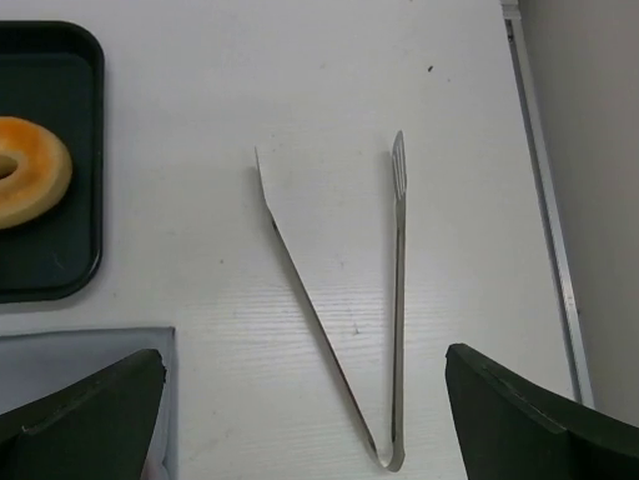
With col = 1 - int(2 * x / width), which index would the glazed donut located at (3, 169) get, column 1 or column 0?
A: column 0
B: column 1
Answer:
B
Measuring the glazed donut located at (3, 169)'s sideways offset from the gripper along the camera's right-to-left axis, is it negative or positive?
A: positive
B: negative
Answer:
A
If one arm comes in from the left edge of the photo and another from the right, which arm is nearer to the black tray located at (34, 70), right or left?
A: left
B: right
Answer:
A
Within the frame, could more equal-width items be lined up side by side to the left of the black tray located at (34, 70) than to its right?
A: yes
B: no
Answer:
B
